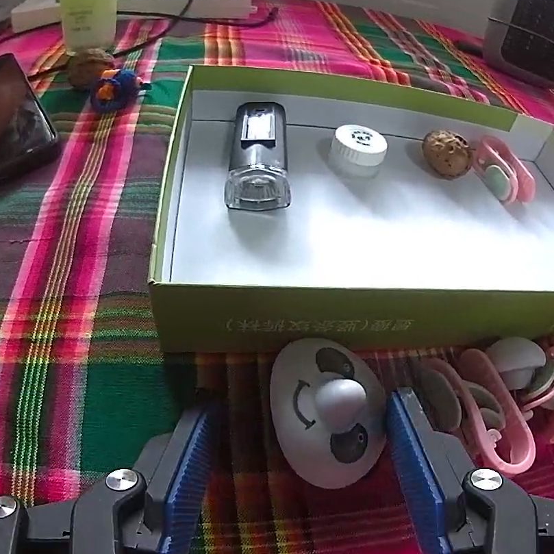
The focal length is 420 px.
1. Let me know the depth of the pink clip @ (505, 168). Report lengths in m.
The camera is 0.215 m from the pink clip @ (505, 168).
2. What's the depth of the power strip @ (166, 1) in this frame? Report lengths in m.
It's about 0.318 m away.
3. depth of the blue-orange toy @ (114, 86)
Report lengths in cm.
20.9 cm, roughly.
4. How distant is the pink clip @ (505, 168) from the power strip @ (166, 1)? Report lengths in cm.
About 33.8 cm.
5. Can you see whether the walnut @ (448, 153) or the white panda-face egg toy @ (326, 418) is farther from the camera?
The walnut is farther.
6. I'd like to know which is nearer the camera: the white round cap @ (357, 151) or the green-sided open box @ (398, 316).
The green-sided open box is closer to the camera.
